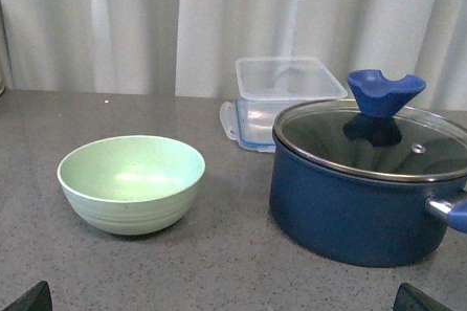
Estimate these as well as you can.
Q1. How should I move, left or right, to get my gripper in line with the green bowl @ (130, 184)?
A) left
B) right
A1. A

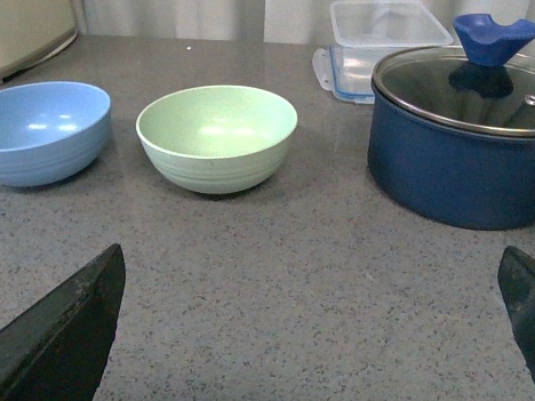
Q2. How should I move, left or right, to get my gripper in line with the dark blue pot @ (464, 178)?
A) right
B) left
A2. A

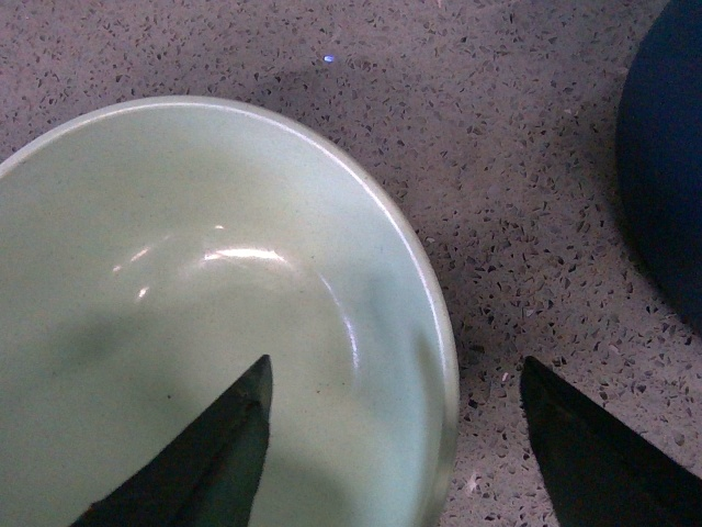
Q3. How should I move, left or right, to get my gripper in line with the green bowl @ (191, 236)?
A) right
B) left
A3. B

